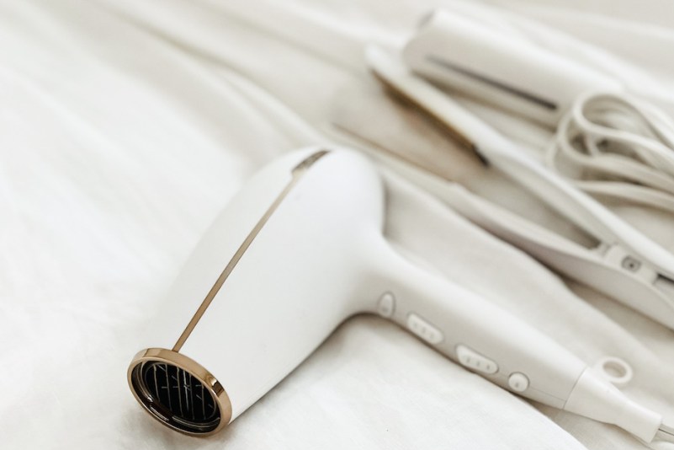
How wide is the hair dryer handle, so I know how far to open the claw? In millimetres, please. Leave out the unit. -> 35
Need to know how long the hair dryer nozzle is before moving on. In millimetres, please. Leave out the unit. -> 55
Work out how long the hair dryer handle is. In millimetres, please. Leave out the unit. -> 165
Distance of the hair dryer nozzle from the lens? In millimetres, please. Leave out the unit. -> 525
